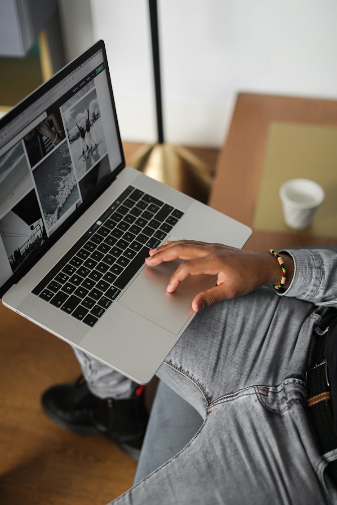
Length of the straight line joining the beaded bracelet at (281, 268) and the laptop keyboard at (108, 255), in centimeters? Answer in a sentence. The vector from the beaded bracelet at (281, 268) to the laptop keyboard at (108, 255) has a length of 29.1 cm.
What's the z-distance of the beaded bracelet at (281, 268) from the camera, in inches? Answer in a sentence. Seen from the camera, the beaded bracelet at (281, 268) lies at a depth of 45.3 in.
